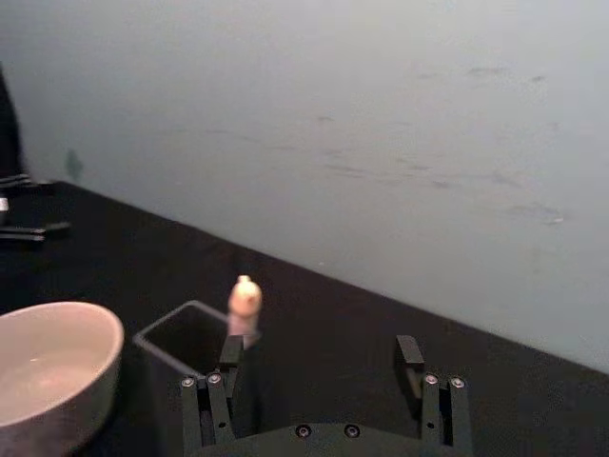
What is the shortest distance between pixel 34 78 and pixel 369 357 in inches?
33.81

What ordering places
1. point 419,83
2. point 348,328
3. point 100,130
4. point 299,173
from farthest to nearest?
point 100,130 → point 299,173 → point 348,328 → point 419,83

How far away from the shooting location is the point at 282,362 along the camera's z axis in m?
0.390

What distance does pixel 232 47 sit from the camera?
502 millimetres

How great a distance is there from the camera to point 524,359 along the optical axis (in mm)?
407

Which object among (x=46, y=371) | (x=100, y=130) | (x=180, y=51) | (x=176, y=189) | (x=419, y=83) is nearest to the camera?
(x=46, y=371)

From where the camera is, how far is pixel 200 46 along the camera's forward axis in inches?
20.83

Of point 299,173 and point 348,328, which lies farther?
point 299,173

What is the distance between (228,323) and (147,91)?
0.511 metres

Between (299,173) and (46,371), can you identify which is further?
(299,173)

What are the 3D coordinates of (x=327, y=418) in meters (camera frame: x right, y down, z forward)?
(0.023, 0.170, 0.335)

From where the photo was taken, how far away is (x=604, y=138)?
0.334 metres

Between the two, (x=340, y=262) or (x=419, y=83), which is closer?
(x=419, y=83)

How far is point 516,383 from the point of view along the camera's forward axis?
0.378 metres

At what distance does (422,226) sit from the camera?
17.72 inches

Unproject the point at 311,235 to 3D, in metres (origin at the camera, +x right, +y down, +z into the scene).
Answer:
(0.014, 0.010, 0.541)

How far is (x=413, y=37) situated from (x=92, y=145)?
2.133 ft

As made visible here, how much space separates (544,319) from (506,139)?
0.205 meters

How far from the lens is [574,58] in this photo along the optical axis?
0.325 metres

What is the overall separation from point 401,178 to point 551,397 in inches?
10.68

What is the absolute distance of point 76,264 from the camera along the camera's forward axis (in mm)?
536

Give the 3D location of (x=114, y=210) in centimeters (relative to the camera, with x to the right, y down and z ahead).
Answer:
(-35.7, -3.4, 71.1)

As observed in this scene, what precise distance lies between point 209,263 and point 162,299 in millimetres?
98
